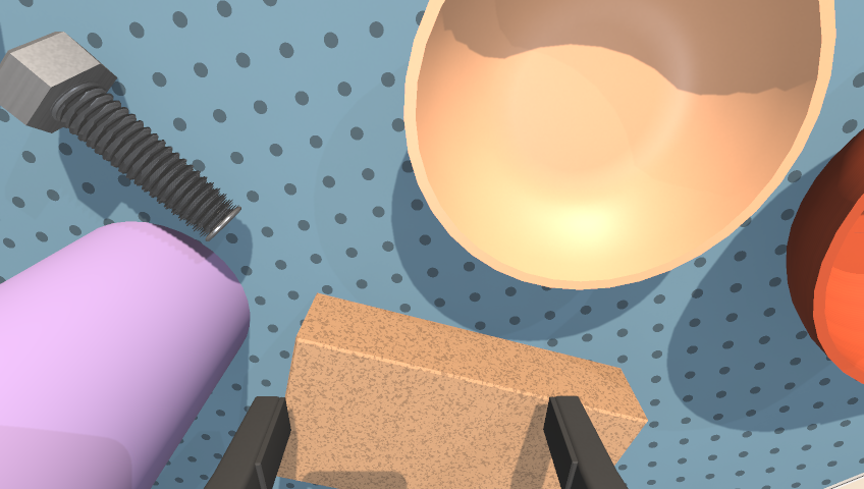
Query: How far to go forward till I'm level with the bolt? (in centimetres)
Result: 2.3 centimeters.
Query: Need to align with the surface at (257,35): what's my horizontal and vertical correction? (in centimetres)
Result: 4.6 centimeters left and 11.2 centimeters up.
Query: Do the fingers need to come up or go down in the wrist cam's view to aim at the bowl at (608,126)?
Result: Up.
Query: What three-part shift, in the hand's frame, reaches the surface at (738,65)? (in centimetres)
Result: 8.8 centimeters right, 10.5 centimeters up and 2.1 centimeters forward.
Query: from the fingertips, is the surface at (602,374) under 4.9 centimeters away
Result: No.
